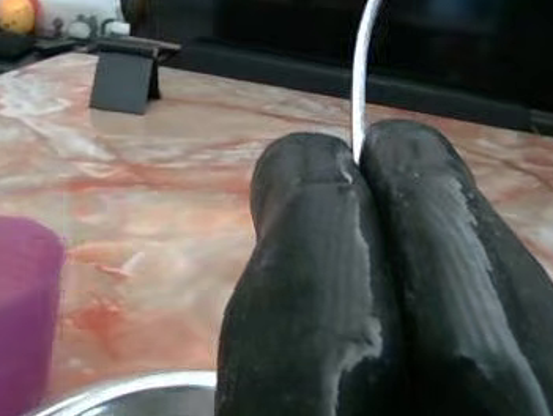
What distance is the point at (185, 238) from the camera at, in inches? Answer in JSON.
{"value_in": 18.6}

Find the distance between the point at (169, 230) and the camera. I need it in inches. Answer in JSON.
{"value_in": 18.9}

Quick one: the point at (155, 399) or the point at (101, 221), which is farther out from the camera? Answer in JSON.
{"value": "point at (101, 221)"}

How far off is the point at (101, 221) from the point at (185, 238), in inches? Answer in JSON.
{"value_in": 2.6}

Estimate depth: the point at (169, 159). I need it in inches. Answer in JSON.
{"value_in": 23.8}

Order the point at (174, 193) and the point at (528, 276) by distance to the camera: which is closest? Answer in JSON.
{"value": "point at (528, 276)"}

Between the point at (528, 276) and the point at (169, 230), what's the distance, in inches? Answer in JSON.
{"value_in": 16.7}

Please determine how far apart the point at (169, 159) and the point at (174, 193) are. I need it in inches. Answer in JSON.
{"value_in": 2.9}

